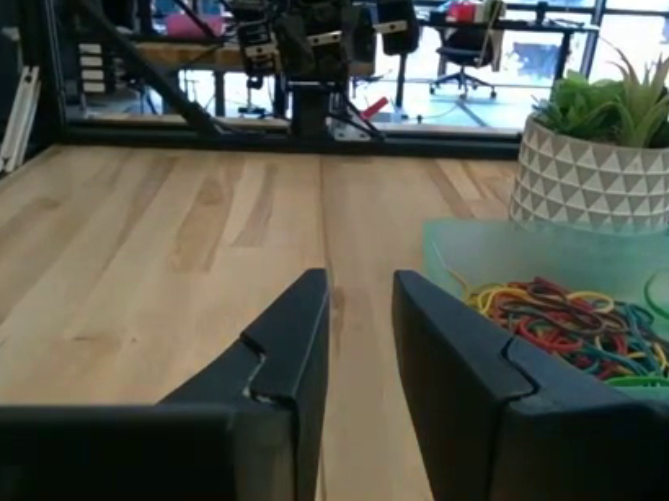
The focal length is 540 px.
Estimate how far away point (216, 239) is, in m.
0.502
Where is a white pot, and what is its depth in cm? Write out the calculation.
Location: (598, 186)
Opposite edges: (594, 229), (605, 143)
Size in pixels = sqrt((605 - 594)^2 + (229 - 143)^2) = 87 px
True size ≈ 6.9 cm
Depth = focal length * true size / size in pixels = 540 * 6.9 / 87 = 42.8 cm
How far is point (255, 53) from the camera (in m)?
0.567
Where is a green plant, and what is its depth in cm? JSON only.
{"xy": [609, 111], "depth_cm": 41.9}
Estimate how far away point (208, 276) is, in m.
0.439
